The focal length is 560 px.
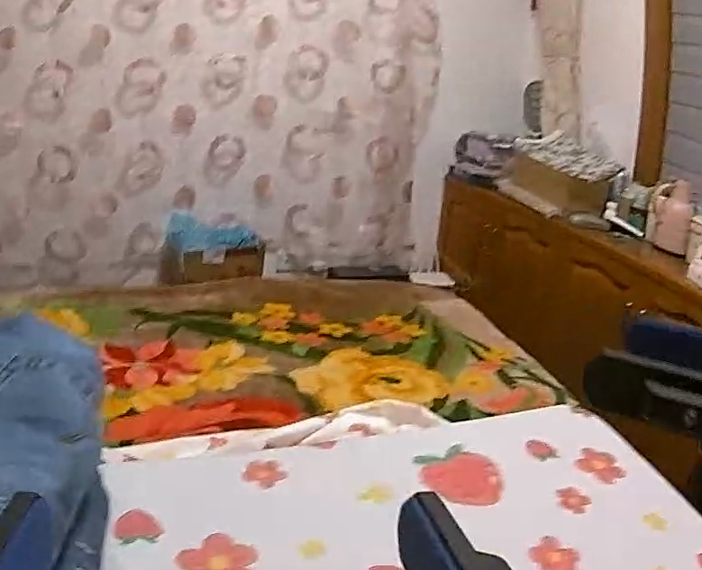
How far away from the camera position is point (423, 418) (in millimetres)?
889

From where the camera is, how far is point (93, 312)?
3.944 ft

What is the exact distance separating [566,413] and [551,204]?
4.750 ft

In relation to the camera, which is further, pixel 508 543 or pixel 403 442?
pixel 403 442

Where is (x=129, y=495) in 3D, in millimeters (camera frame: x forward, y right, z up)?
(354, -155, -150)

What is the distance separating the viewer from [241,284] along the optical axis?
1491 mm

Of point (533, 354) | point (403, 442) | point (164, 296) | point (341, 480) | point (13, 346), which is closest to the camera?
point (13, 346)

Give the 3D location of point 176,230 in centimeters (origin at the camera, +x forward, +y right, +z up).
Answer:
(194.2, -62.3, 20.7)

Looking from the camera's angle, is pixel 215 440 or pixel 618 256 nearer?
pixel 215 440

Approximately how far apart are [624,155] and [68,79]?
1984 mm

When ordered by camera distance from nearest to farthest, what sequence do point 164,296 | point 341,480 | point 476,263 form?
point 341,480, point 164,296, point 476,263

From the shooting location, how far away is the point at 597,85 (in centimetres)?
195.7

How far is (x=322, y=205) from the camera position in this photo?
2.161 meters

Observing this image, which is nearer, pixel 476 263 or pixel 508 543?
pixel 508 543

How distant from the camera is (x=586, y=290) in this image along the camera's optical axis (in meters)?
1.667

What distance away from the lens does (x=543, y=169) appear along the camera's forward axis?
187.1 centimetres

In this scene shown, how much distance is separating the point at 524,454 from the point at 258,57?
1758mm

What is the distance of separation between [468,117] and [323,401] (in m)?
1.674

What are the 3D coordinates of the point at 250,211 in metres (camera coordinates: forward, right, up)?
(2.055, -0.369, 0.279)

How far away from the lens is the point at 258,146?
198.5 centimetres

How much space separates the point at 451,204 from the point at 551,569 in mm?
2076

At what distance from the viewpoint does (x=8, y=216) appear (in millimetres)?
1681

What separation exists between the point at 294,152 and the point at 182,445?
59.63 inches
